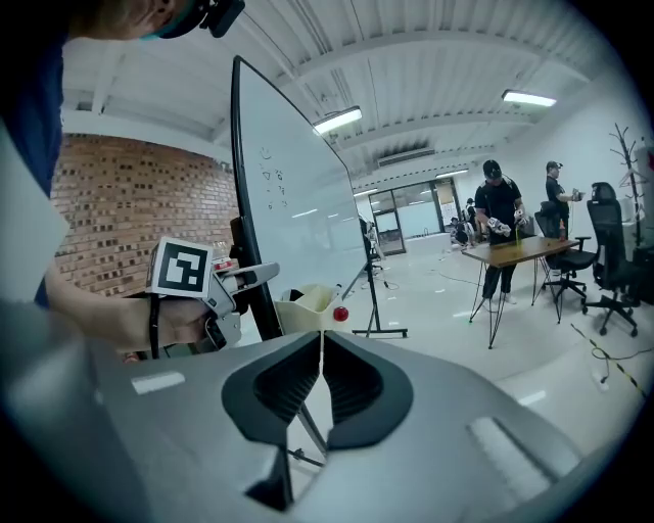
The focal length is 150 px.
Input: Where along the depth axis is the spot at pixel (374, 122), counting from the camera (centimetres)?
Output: 181.7 centimetres
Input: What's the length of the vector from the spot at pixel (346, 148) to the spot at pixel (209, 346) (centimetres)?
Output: 286.7 centimetres
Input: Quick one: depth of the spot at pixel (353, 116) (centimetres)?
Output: 125.0 centimetres
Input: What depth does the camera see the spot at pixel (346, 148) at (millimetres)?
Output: 2224 millimetres
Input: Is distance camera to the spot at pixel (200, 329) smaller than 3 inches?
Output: no
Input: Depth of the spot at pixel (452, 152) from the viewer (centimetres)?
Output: 265.3 centimetres
